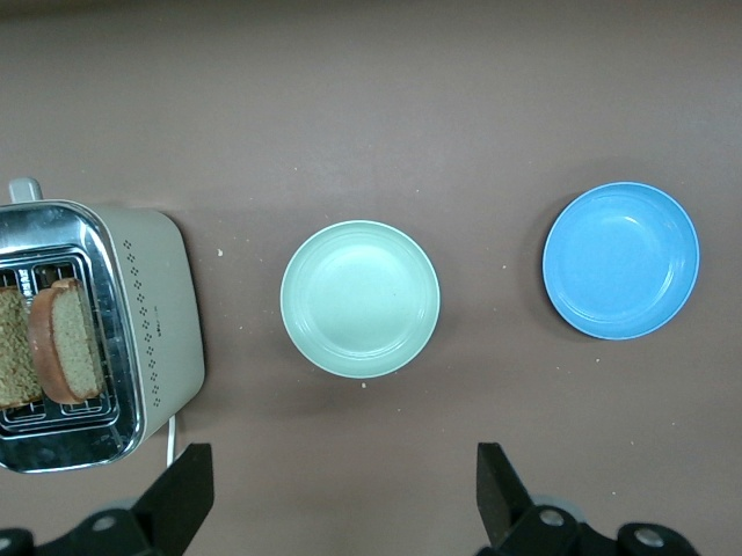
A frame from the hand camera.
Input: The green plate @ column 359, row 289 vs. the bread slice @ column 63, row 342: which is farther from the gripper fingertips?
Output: green plate
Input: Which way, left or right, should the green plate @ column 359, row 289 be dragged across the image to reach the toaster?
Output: left
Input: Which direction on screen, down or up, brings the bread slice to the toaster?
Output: up
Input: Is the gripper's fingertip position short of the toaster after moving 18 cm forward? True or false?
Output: True
